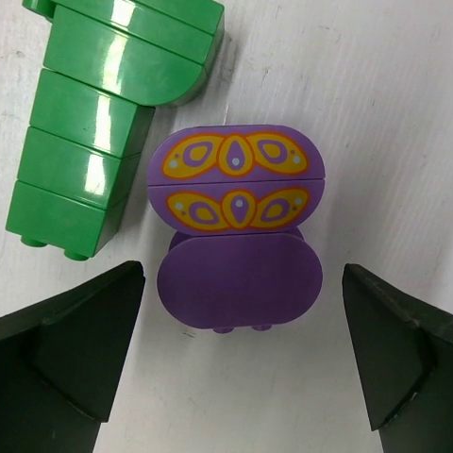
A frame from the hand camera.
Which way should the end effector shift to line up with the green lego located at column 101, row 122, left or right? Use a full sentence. To reach the green lego located at column 101, row 122, the hand has to go left.
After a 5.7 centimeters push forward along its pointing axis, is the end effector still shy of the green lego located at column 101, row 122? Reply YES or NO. NO
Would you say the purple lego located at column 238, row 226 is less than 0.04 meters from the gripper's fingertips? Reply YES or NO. YES
